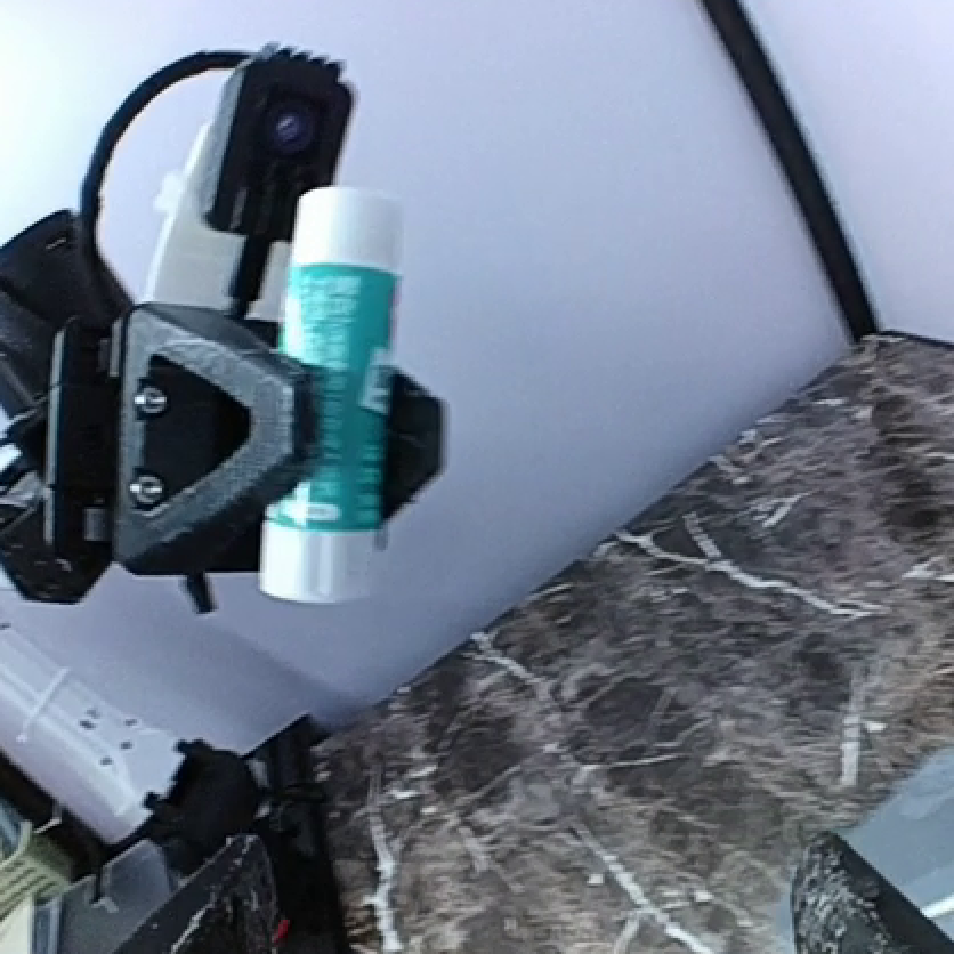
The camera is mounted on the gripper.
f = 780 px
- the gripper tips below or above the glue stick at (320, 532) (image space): below
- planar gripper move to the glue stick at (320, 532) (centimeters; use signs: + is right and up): [-4.0, 1.7]
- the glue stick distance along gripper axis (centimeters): 6.3
